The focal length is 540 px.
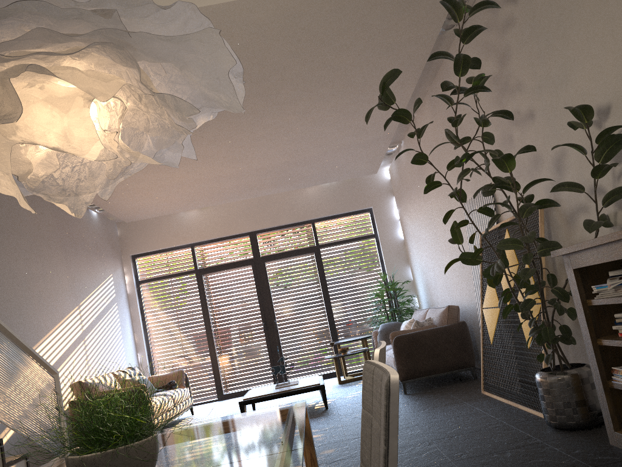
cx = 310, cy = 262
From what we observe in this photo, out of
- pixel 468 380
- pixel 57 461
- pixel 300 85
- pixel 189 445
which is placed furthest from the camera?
pixel 468 380

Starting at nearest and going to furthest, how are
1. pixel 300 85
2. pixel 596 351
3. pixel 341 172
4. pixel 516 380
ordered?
pixel 596 351, pixel 516 380, pixel 300 85, pixel 341 172

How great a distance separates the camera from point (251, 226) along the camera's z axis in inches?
390

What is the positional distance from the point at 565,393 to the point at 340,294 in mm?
6520

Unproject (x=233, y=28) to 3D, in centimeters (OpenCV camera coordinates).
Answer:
(-61, -185, 425)

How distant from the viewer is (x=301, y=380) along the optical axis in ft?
23.6

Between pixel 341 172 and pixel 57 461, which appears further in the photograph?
pixel 341 172

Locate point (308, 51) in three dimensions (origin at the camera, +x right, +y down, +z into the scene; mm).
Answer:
(-19, -1905, 4859)

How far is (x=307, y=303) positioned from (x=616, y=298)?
7313 millimetres

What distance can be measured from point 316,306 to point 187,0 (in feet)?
21.9

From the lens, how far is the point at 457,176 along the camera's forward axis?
20.4 feet

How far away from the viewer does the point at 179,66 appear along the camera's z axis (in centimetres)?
145

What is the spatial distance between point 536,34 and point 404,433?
320 cm

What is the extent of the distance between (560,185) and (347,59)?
2.65 meters

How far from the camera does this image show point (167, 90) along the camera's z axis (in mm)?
1642

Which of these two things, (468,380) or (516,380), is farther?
(468,380)

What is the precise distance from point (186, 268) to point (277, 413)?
823 centimetres

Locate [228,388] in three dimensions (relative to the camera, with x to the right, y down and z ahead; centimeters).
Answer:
(-149, 228, 976)

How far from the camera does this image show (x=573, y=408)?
3.52 meters

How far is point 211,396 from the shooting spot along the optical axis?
974cm

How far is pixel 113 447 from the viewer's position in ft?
4.25

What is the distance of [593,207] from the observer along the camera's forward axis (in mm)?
3571

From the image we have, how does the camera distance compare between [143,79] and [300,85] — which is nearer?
[143,79]
